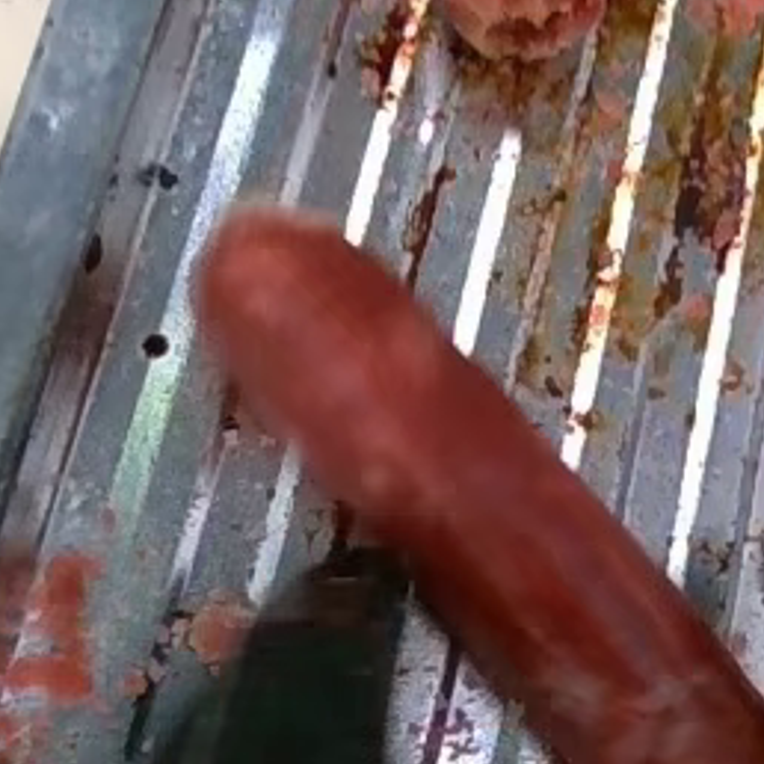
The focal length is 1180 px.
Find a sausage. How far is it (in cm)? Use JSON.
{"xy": [534, 635], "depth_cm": 9.8}
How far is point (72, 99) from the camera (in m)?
0.105
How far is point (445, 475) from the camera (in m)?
0.098
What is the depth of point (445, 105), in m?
0.119
